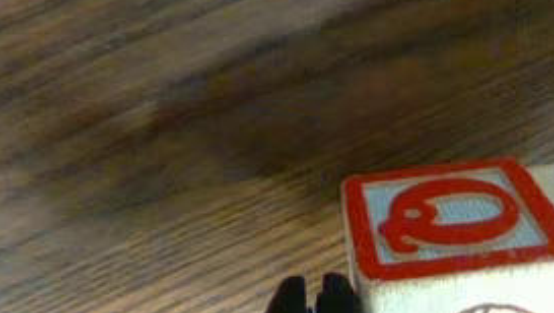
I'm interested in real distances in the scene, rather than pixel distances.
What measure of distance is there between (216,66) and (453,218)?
40 mm

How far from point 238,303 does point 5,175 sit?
42mm

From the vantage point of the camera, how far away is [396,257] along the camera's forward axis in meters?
0.082

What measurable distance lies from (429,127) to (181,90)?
0.043 meters

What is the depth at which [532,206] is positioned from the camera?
8.8 cm

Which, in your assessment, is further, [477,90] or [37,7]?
[477,90]

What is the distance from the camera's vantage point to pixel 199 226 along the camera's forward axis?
10.5cm

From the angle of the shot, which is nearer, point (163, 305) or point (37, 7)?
point (37, 7)

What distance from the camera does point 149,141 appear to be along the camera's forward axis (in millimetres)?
97

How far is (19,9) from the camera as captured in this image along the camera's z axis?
8.5 centimetres

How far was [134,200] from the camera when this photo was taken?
10.0 centimetres

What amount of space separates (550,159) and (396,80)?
0.039 metres

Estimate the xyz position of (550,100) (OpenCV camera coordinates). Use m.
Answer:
(0.051, -0.010, 0.119)

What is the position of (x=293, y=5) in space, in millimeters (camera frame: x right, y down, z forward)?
(2, -22, 96)

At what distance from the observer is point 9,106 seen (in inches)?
3.52

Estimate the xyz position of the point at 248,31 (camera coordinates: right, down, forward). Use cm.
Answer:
(-0.4, -1.8, 9.6)

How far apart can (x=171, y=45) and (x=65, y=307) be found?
0.138 feet

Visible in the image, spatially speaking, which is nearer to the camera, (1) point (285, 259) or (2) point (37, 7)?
(2) point (37, 7)

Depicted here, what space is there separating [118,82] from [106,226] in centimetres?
2.2

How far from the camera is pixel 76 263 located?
0.101m

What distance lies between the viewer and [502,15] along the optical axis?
109 mm
